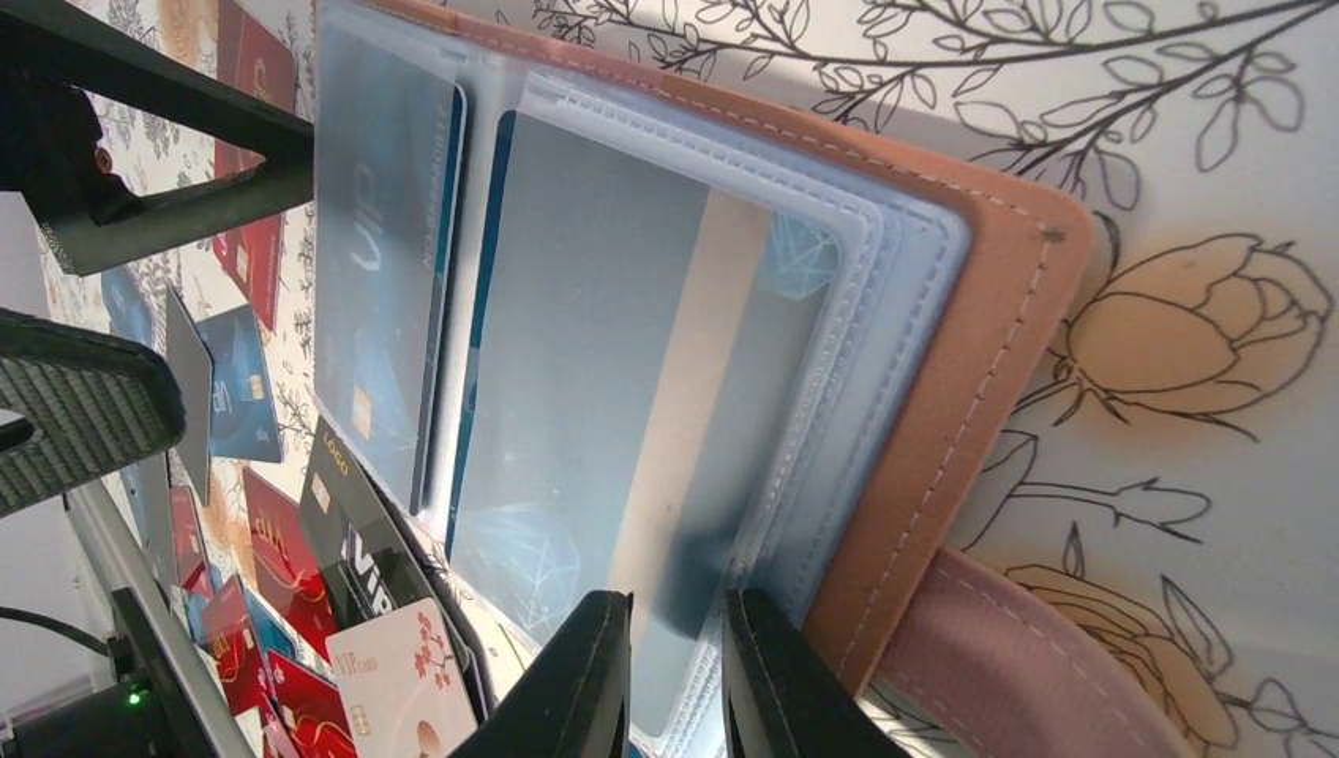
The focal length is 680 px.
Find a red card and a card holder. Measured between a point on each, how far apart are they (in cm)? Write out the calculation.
Red card: at (291, 583), depth ≈ 23.9 cm
Card holder: at (755, 315), depth ≈ 8.0 cm
Difference in the image plane ≈ 16.5 cm
Depth difference = 23.9 - 8.0 = 15.9 cm
Straight-line distance = sqrt(difference in the image plane^2 + depth difference^2) = sqrt(16.5^2 + 15.9^2) = 22.9 cm
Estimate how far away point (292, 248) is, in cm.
19.1
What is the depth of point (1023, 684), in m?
0.074
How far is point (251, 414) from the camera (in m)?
0.237
